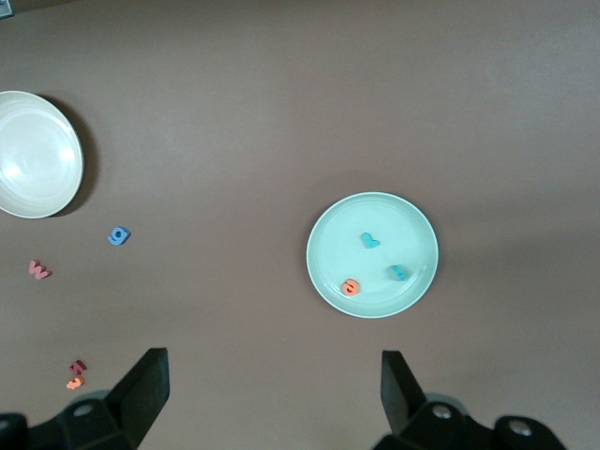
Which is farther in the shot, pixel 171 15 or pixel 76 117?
pixel 76 117

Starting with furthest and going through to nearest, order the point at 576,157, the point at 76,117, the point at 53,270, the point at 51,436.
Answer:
the point at 53,270, the point at 76,117, the point at 576,157, the point at 51,436

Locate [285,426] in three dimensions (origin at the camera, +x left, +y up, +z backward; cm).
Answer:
(3.0, -36.0, -65.1)

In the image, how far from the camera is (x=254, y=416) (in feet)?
2.14

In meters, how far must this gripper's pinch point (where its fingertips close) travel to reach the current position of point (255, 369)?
0.51

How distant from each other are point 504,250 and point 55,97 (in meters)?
0.75

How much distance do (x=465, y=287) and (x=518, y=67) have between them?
0.33 meters

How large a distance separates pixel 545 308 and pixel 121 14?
2.603 ft

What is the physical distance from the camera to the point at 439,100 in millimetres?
521

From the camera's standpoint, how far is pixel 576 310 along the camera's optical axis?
560 mm

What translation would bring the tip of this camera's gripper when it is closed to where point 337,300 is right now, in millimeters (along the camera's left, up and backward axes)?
(-68, -58, -416)

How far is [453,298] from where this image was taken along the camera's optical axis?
1.889 feet

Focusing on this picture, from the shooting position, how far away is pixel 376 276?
577 mm

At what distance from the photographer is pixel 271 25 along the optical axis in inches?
20.62

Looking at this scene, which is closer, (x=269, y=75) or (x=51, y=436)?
(x=51, y=436)

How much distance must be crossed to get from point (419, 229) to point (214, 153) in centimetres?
33.8

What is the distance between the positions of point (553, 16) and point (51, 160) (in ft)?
2.55

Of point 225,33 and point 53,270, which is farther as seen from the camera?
point 53,270

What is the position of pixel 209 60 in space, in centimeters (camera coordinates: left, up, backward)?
(13.9, 24.9, -54.1)

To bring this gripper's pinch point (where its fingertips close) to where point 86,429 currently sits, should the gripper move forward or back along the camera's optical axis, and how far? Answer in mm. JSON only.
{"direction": "back", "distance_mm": 67}

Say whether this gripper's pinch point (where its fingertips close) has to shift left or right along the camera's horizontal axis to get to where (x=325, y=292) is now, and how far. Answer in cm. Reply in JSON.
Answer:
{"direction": "right", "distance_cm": 4.8}

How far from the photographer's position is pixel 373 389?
2.034ft

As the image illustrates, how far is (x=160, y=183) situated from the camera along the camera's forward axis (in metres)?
0.59

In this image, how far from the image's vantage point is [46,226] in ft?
2.03

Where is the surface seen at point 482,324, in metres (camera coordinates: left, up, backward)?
(-0.289, -0.158, -0.579)

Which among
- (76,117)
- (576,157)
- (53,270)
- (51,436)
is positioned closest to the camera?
(51,436)

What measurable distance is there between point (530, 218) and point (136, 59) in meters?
0.65
